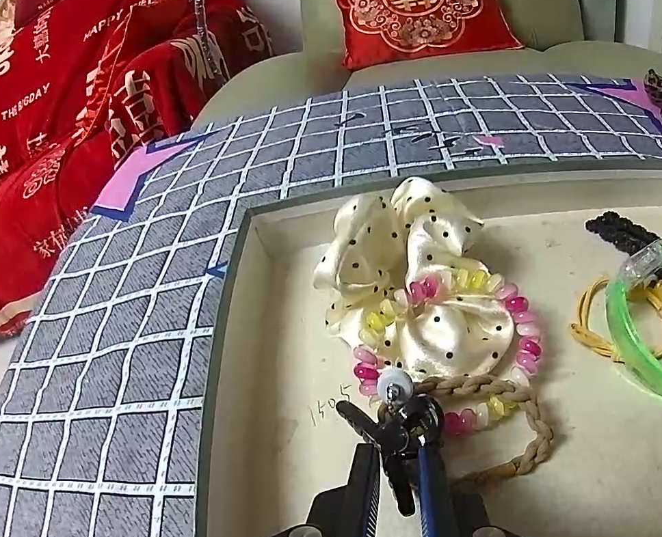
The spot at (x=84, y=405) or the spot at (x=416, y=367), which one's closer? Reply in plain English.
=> Between the spot at (x=416, y=367) and the spot at (x=84, y=405), the one closer to the camera is the spot at (x=416, y=367).
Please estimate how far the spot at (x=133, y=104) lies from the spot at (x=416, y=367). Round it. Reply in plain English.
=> From the spot at (x=133, y=104) to the spot at (x=416, y=367) it is 87 centimetres.
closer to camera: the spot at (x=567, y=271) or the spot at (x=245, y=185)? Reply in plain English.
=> Of the spot at (x=567, y=271) and the spot at (x=245, y=185), nearest the camera position is the spot at (x=567, y=271).
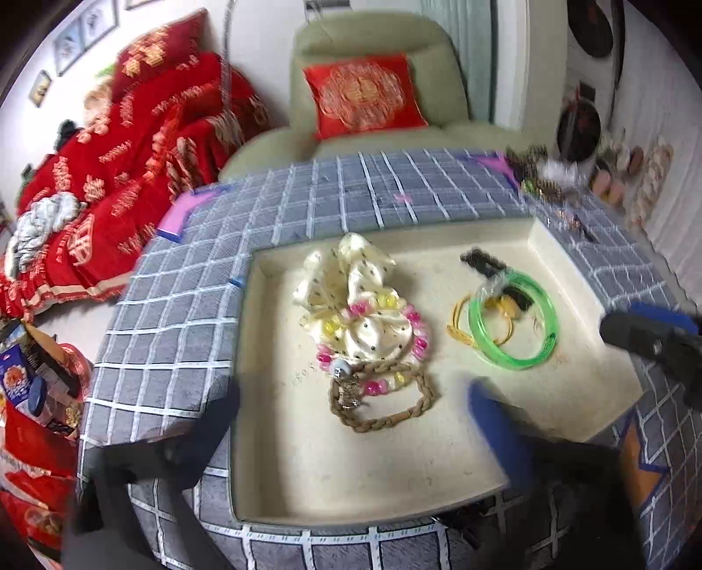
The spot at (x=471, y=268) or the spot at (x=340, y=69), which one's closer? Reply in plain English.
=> Between the spot at (x=340, y=69) and the spot at (x=471, y=268), the one closer to the camera is the spot at (x=471, y=268).
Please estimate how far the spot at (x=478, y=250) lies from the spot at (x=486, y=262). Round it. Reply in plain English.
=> From the spot at (x=478, y=250) to the spot at (x=486, y=262) it is 2 centimetres.
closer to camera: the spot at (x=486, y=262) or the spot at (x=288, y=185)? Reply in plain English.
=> Of the spot at (x=486, y=262) and the spot at (x=288, y=185), nearest the camera position is the spot at (x=486, y=262).
